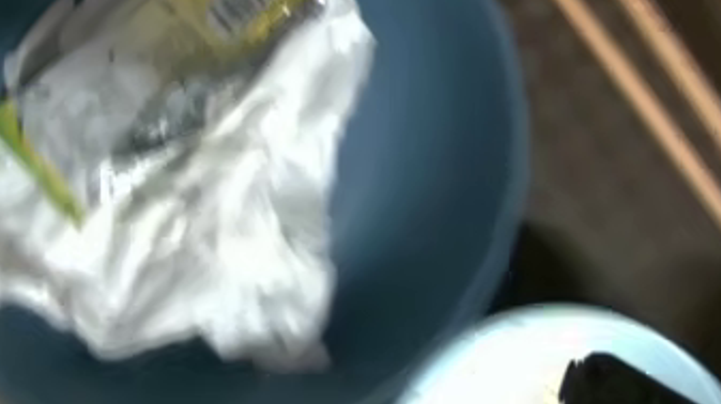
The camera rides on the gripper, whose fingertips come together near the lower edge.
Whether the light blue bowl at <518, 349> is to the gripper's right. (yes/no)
Yes.
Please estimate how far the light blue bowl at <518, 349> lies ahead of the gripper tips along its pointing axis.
The light blue bowl at <518, 349> is 4.8 in ahead.
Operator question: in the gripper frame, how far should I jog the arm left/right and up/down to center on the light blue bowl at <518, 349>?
The alignment correction needed for the light blue bowl at <518, 349> in gripper coordinates is 3.5 in right and 4.2 in down.
